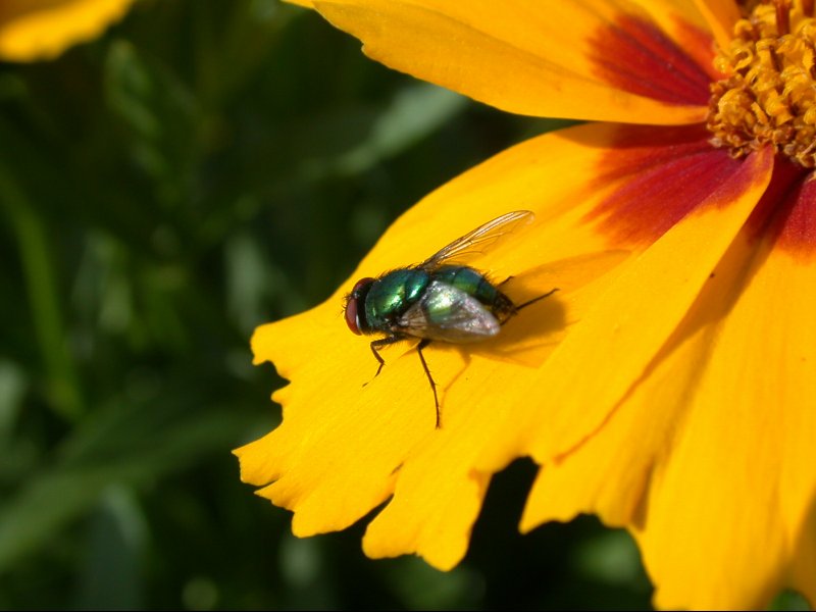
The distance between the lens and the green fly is 9.4 cm.
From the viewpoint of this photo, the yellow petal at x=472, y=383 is 8.9 cm away.
